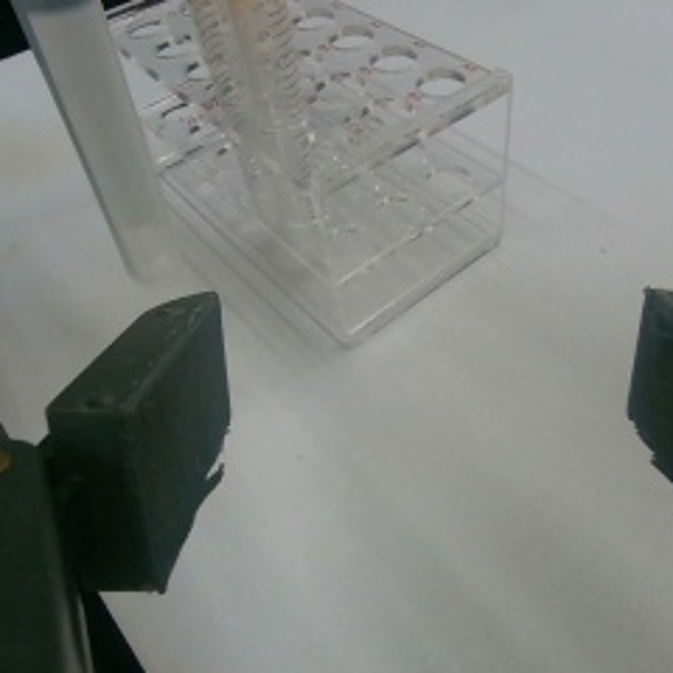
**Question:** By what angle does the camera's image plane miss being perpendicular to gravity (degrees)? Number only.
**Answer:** 39

